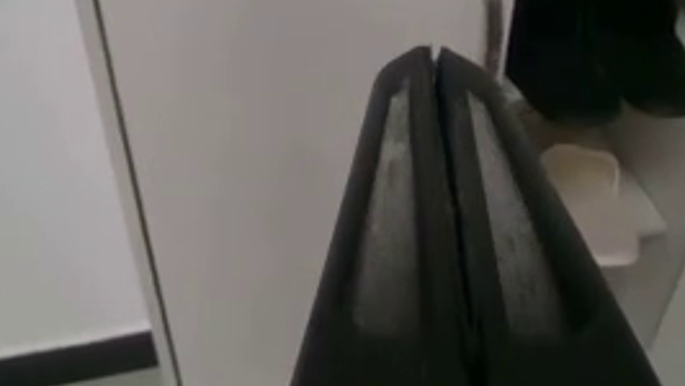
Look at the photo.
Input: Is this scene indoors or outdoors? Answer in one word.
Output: Indoors
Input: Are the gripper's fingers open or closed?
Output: Closed, tips nearly touching
Input: What distance separates the spot located at [292, 155] from the camera, in mm? Roughly is fine.
Output: 646 mm
Input: dist the spot located at [292, 155] to the surface at [212, 279], in mm? Roughly is fine.
Output: 140 mm
Input: Estimate depth: the surface at [155, 279]. (Unit: mm) Roughly is fine.
Output: 691 mm
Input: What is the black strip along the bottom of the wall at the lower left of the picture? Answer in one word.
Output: Baseboard
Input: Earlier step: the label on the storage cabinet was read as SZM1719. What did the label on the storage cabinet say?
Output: SZM1719
